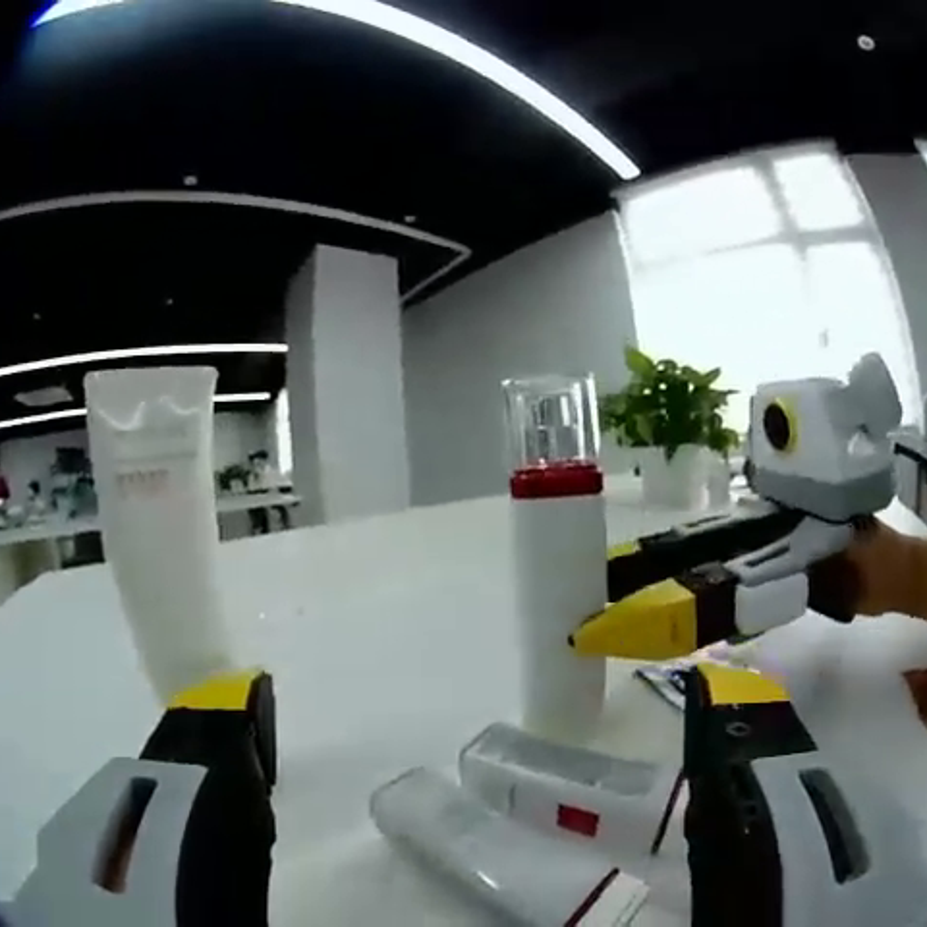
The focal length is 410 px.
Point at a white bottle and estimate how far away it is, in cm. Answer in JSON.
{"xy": [559, 539], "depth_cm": 15.1}
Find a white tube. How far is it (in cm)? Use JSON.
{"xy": [151, 414], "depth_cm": 12.3}
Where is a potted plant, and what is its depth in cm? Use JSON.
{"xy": [667, 414], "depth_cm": 87.7}
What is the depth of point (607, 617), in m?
0.14
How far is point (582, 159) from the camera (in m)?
2.00
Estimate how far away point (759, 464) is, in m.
0.18
